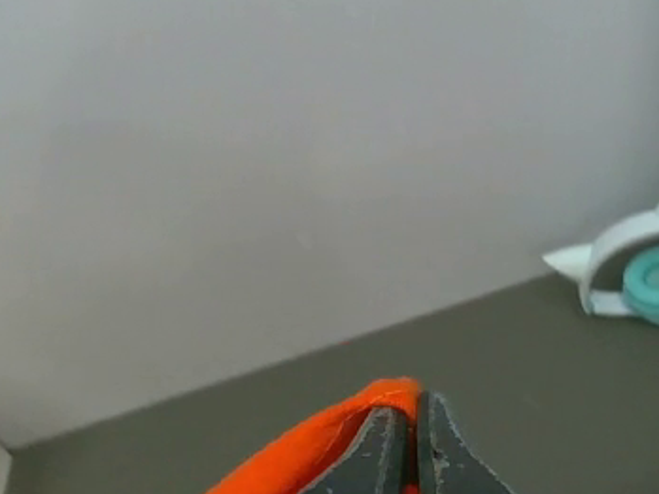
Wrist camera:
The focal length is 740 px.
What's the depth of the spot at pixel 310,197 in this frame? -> about 72.8 centimetres
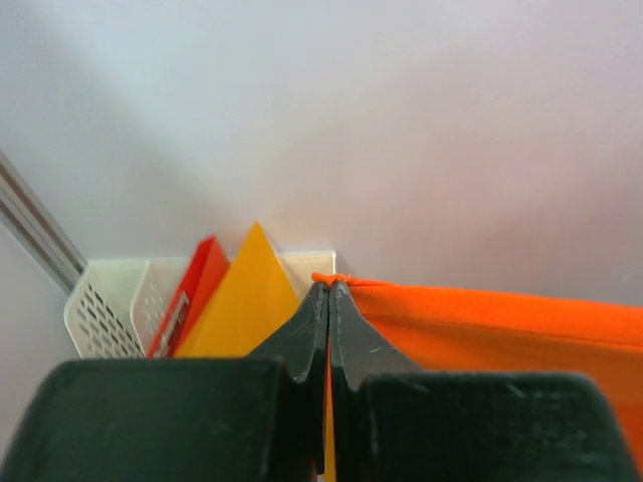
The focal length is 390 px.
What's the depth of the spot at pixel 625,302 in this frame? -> about 62.3 centimetres
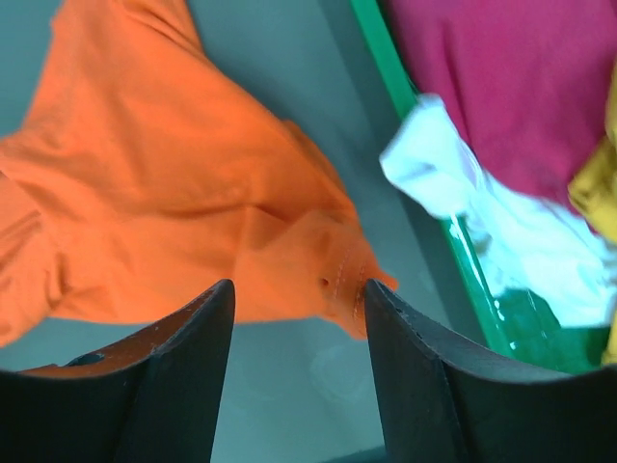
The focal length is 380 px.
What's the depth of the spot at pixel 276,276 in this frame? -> about 21.4 centimetres
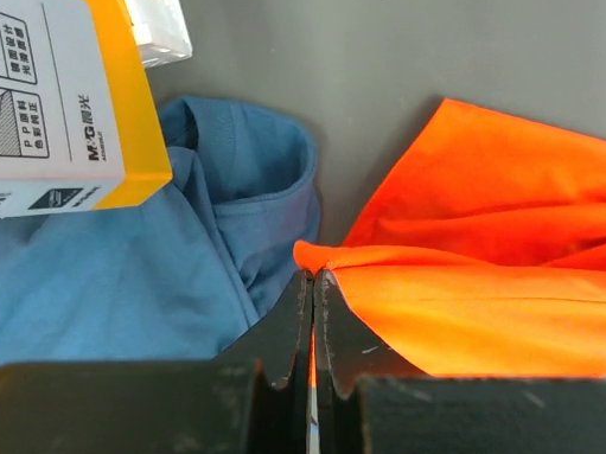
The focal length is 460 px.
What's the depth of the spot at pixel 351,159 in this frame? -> about 26.5 centimetres
